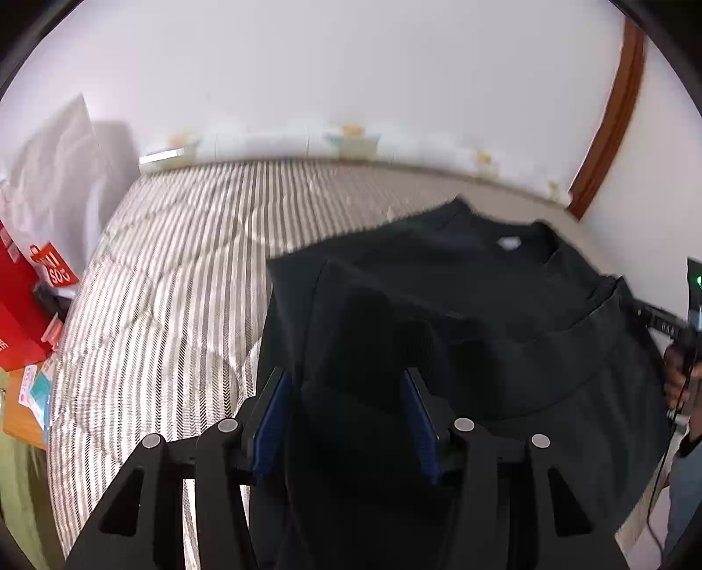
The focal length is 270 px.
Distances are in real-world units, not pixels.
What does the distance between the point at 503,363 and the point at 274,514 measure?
6.86 inches

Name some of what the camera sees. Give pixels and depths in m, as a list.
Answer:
- black T-shirt (461, 281): 0.212 m
- striped bed cover (176, 281): 0.187 m

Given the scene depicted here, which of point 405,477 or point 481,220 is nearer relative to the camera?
point 405,477

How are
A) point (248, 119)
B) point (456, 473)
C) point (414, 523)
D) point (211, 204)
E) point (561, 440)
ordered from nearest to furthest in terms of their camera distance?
point (456, 473) → point (414, 523) → point (561, 440) → point (211, 204) → point (248, 119)

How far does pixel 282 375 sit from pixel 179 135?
391mm

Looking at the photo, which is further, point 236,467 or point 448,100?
point 448,100

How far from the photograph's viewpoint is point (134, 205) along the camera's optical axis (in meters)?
0.24

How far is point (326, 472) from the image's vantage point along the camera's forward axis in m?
0.12

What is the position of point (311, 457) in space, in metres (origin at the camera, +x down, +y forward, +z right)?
(0.077, 0.119, -0.018)

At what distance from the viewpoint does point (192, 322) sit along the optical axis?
0.17 m

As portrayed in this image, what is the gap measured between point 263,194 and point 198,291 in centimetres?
14.5

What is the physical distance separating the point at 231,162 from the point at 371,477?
0.38m

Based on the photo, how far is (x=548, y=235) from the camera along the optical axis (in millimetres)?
294

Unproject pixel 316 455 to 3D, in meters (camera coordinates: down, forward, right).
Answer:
(0.076, 0.121, -0.016)

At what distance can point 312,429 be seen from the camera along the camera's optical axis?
12.5cm

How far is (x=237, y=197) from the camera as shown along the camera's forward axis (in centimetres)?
26.7

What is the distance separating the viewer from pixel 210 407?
13.9 cm

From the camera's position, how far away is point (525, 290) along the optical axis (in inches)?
8.85
